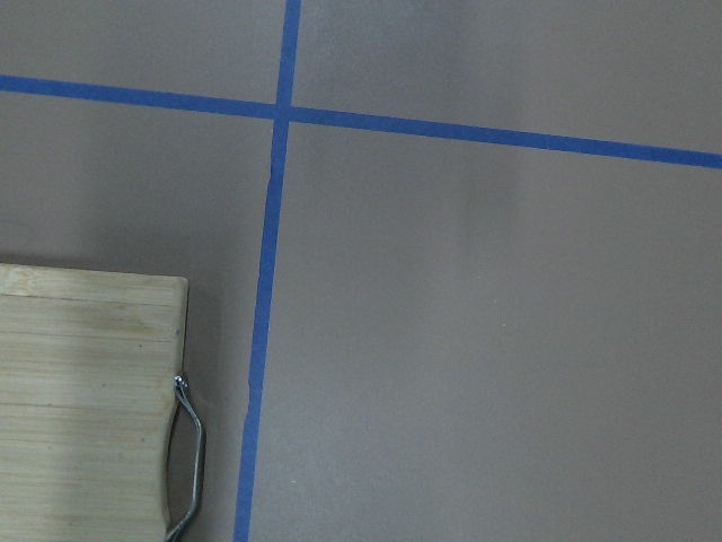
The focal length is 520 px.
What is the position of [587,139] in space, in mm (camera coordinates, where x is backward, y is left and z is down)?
(-363, -157, -90)

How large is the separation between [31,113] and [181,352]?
0.609ft

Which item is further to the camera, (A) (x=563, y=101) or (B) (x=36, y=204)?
(A) (x=563, y=101)

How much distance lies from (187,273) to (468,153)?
207mm

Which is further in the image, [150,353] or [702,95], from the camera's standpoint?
[702,95]

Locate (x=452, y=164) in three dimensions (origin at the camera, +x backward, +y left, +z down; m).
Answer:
(-0.358, -0.062, -0.072)

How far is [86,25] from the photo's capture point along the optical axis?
0.343 metres

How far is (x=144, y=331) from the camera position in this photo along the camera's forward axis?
327mm

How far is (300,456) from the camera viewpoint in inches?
13.83

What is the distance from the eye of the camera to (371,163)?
0.355 m

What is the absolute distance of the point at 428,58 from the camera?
357 mm

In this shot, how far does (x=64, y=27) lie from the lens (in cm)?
34.2

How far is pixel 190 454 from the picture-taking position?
346 millimetres

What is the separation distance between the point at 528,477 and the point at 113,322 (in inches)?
11.60

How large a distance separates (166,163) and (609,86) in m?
0.309

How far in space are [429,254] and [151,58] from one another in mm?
227

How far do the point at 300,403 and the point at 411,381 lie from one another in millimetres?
76

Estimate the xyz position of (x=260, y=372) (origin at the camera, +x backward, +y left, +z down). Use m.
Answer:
(-0.350, 0.069, 0.069)

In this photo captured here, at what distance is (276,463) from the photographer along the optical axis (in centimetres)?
35.0

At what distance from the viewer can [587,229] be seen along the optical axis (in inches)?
14.33

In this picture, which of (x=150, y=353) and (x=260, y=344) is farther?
(x=260, y=344)
